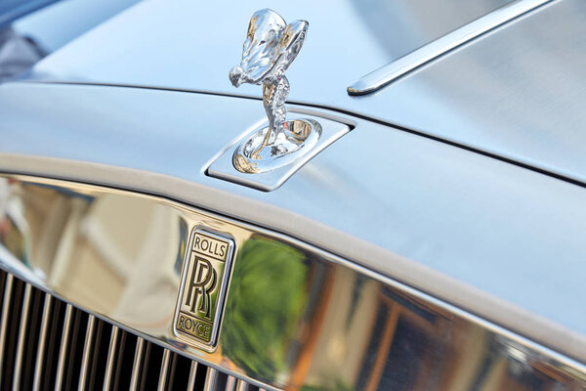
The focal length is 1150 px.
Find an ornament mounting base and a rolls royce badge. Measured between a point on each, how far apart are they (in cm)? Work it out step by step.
Ornament mounting base: pixel (277, 161), depth ≈ 73.6 cm
Rolls royce badge: pixel (203, 288), depth ≈ 72.1 cm
Difference in the image plane ≈ 9.2 cm
Depth difference = 73.6 − 72.1 = 1.5 cm
Straight-line distance = √(difference in the image plane² + depth difference²) = √(9.2² + 1.5²) = 9.3 cm
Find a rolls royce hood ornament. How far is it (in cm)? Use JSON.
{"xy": [271, 73], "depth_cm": 72.8}
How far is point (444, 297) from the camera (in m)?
0.645
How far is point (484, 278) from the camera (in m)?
0.641
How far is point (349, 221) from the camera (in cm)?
68.2
